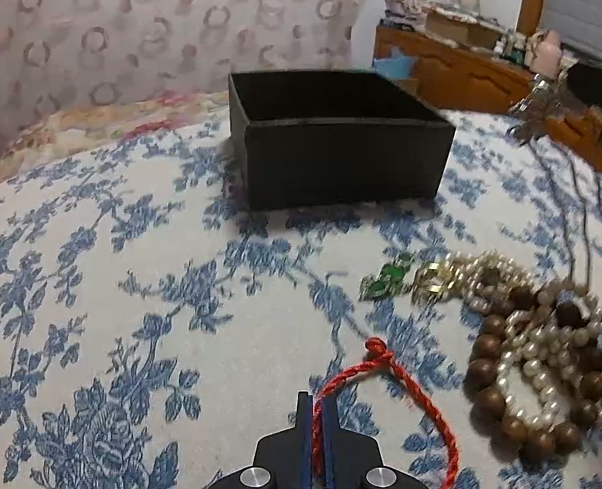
Prompt: I'd like the distance from the camera to the point at (542, 100). (in cm) Answer in JSON.
Response: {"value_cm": 13.3}

Prompt: Okay, how far behind the green pendant at (387, 278) does pixel (415, 217) sit? (in cm) Answer in JSON.
Response: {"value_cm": 5.1}

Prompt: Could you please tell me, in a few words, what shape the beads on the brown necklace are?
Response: Round, like small balls

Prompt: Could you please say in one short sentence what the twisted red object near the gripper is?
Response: It is a red braided cord.

Prompt: What is the depth value of pixel (246, 465)? (in cm) Answer in JSON.
Response: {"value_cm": 10.9}

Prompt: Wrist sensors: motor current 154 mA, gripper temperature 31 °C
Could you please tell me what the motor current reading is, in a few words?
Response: 154 mA

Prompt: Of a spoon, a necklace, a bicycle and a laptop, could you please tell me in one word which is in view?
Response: Necklace

